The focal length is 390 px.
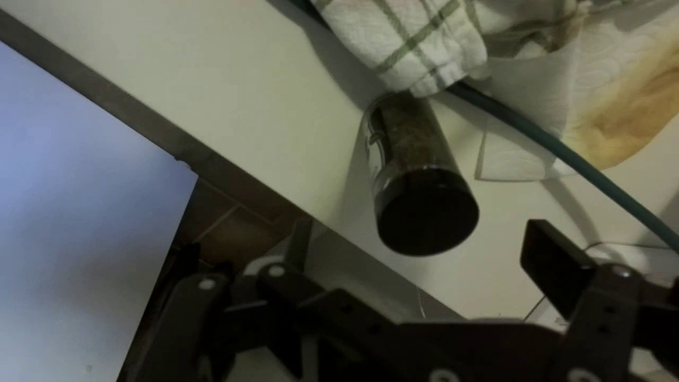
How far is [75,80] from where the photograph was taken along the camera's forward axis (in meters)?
0.95

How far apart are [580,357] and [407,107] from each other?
15.0 cm

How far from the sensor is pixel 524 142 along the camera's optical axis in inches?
9.35

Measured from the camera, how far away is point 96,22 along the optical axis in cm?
19.3

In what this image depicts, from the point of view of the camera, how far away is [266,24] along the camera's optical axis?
195 mm

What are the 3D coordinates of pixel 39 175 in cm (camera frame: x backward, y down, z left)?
(-73.0, -3.2, 56.7)

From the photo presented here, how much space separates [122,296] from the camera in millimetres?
729

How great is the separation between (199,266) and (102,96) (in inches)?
25.49

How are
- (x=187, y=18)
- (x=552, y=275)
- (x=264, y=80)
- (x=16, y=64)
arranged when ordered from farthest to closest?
(x=16, y=64) → (x=264, y=80) → (x=187, y=18) → (x=552, y=275)

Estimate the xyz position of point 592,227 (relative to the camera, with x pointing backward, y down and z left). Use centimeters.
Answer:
(-30.3, 2.8, -19.4)

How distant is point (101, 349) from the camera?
2.150ft

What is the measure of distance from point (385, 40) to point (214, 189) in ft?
3.48

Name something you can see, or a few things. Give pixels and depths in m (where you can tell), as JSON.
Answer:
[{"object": "glass container", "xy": [406, 133]}, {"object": "dark green cable", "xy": [556, 146]}, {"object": "fridge", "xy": [79, 212], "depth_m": 0.748}, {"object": "stained paper", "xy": [621, 116], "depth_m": 0.235}, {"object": "white table", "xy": [238, 105], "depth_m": 0.224}]

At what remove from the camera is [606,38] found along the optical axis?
188mm

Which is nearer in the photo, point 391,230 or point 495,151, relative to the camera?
point 391,230

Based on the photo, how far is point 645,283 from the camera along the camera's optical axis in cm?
11.4

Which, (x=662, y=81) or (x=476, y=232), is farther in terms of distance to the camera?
(x=476, y=232)

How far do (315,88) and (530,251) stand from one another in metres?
0.14
